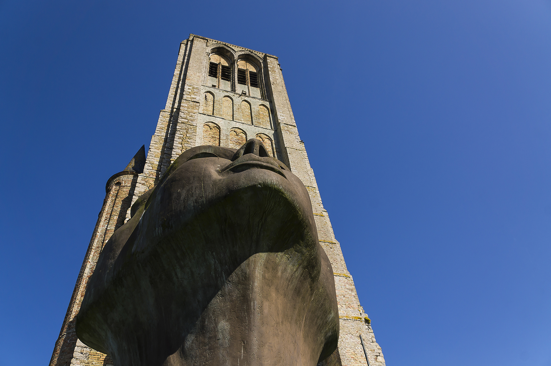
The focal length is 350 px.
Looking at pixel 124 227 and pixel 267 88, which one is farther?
pixel 267 88

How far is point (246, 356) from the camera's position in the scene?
2.62m

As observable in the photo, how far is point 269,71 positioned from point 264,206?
17852 millimetres

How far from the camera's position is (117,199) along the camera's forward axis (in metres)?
12.7

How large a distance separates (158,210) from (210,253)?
2.01 ft

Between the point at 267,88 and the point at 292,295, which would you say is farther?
the point at 267,88

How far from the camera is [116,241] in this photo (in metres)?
3.60

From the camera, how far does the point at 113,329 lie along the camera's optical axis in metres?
3.28

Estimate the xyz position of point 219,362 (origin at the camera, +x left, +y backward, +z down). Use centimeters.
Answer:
(41, -258, 131)

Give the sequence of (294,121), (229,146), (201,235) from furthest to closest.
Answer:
(294,121) > (229,146) > (201,235)

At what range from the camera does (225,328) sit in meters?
2.72

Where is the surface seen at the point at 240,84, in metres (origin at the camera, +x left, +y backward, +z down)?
(1.79, -18.33, -5.12)

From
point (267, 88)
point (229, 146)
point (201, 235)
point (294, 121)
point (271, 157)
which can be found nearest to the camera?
point (201, 235)

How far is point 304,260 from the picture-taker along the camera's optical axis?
3238mm

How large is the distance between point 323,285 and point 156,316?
1.62 m

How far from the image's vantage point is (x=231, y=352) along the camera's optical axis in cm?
262

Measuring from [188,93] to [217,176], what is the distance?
12.0m

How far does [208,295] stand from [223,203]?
0.77 meters

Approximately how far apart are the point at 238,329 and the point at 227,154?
7.21ft

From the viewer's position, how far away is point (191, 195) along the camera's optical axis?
2.95 meters

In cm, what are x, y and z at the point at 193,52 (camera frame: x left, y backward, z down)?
(413, -1789, -661)

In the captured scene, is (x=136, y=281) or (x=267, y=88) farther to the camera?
(x=267, y=88)

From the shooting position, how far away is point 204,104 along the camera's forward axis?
577 inches
